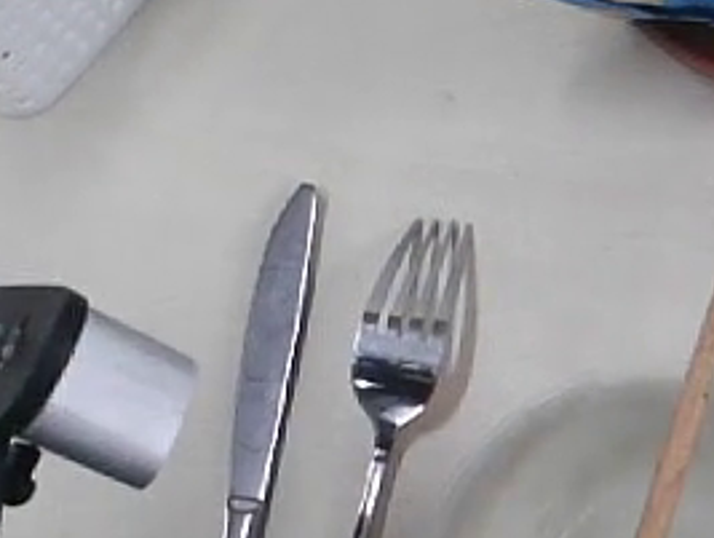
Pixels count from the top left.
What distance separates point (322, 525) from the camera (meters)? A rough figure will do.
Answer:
0.39 meters
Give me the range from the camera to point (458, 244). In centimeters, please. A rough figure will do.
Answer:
40 centimeters
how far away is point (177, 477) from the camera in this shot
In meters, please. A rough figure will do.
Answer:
0.40 meters
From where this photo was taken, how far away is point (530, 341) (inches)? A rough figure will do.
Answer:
15 inches
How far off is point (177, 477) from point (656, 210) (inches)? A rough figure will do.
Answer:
6 inches
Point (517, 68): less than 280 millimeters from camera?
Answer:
no
